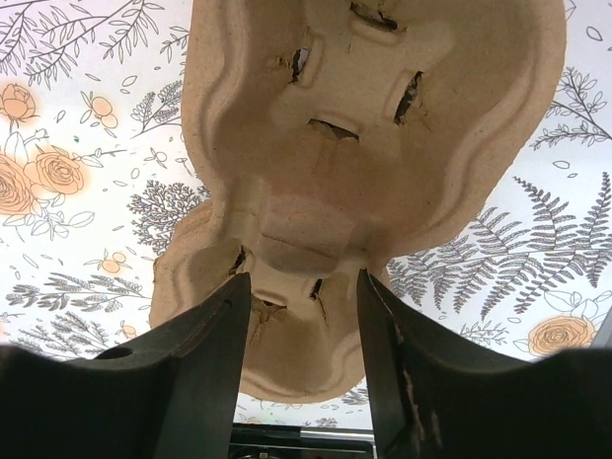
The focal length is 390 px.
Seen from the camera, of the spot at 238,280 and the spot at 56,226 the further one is the spot at 56,226.
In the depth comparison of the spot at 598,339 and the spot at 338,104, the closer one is the spot at 338,104.
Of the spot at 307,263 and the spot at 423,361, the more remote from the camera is the spot at 307,263.
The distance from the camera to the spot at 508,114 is 113 mm.
